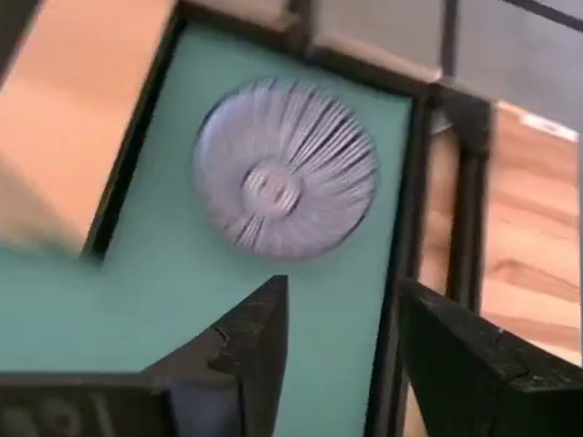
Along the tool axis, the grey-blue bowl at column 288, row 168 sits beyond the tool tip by 228 millimetres.
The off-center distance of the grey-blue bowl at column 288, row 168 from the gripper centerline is 25 millimetres to the left.
